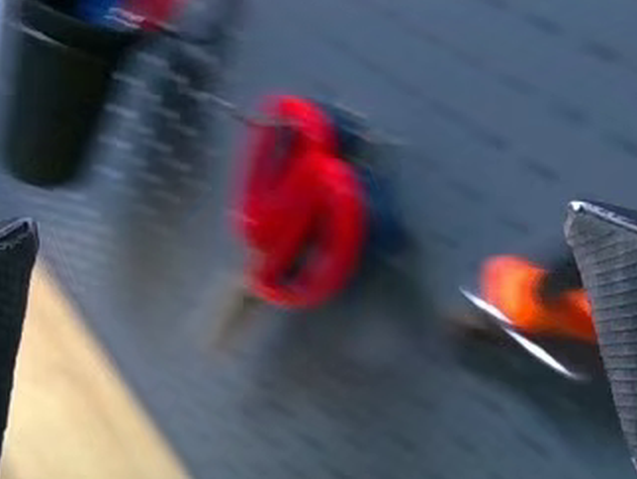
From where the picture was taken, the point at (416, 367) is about 0.370m away.
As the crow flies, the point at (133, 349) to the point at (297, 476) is 0.195m.
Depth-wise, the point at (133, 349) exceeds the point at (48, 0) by 0.196m.
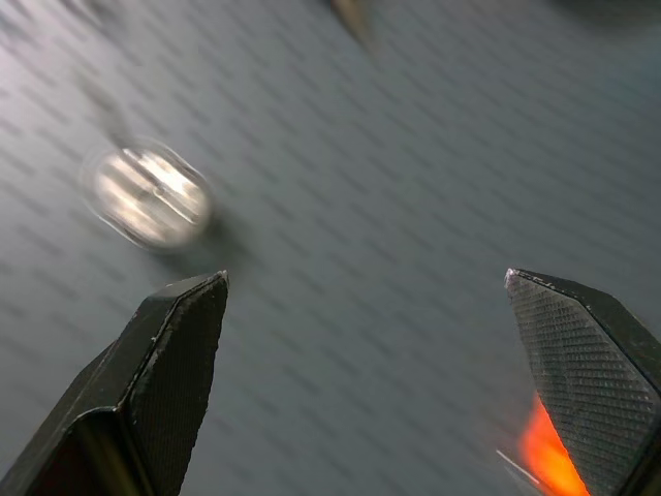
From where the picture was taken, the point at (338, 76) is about 0.272m away.
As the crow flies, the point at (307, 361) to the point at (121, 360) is 0.169m.
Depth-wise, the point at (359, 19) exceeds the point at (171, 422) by 0.216m.
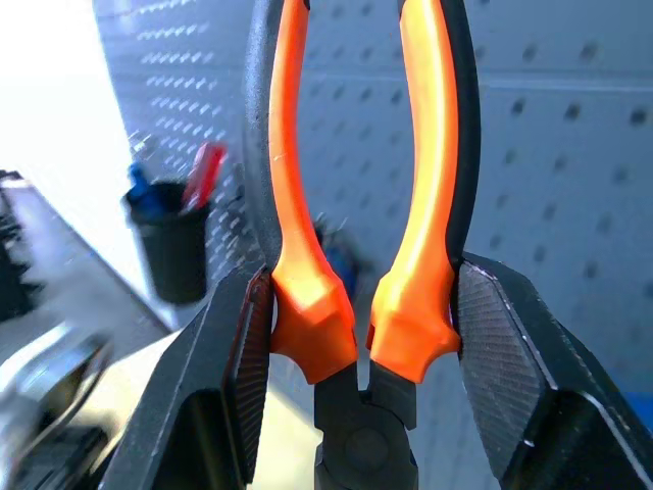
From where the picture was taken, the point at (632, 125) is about 0.182m away.
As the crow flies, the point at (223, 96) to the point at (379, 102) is 0.201m.
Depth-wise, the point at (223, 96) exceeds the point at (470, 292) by 0.321m.
